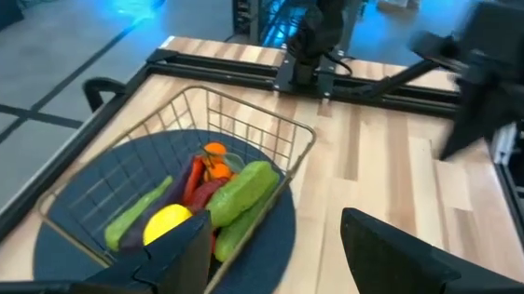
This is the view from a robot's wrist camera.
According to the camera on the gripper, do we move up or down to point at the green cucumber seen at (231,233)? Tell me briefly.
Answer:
That's a move down.
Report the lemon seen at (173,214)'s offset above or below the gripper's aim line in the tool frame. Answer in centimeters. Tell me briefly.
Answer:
You'd move 12.3 centimetres down.
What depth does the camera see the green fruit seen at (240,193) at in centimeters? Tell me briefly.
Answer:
Roughly 40.1 centimetres.
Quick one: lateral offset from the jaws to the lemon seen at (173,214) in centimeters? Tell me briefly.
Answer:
It's 10.3 centimetres left.
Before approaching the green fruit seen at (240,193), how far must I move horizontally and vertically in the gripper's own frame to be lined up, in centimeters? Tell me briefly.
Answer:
Move 2.2 centimetres left and 11.1 centimetres down.
